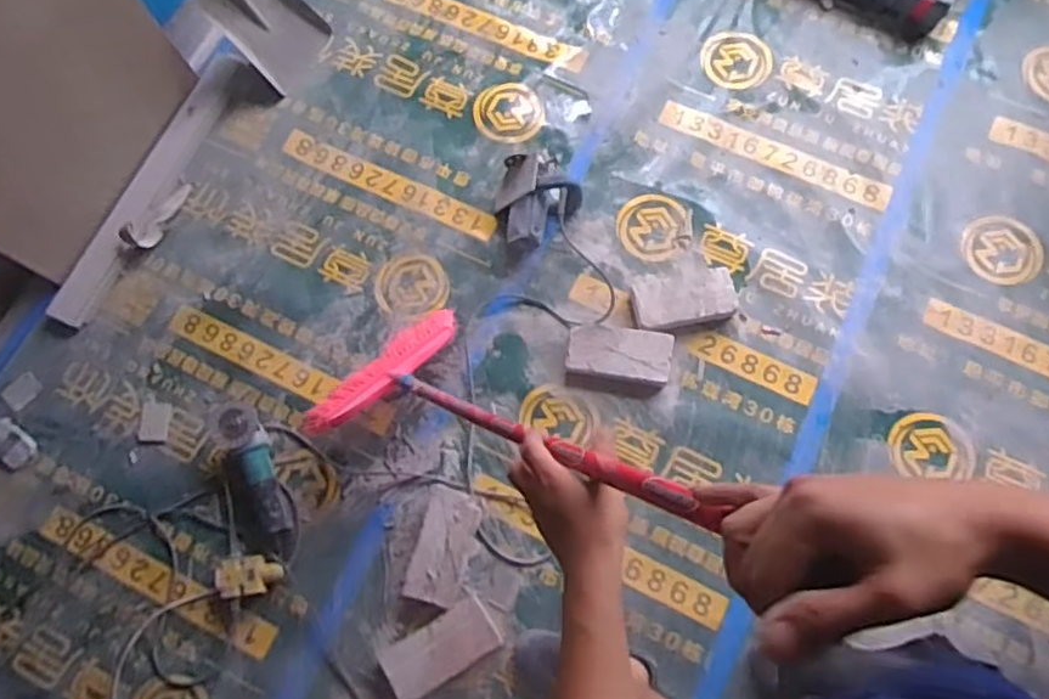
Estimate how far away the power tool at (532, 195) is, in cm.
157.5
